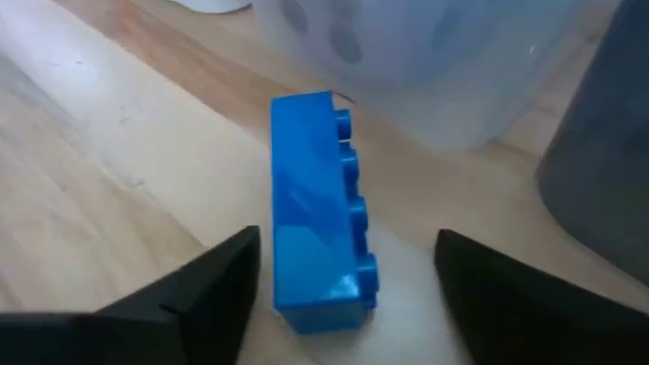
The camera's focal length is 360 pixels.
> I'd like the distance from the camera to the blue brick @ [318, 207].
8.6 centimetres
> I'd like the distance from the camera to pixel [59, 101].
16.6 centimetres
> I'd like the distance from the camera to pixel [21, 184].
14.2 centimetres
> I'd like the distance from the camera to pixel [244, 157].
13.5 centimetres
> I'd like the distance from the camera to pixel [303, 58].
16.1 centimetres
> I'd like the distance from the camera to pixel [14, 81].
17.9 centimetres
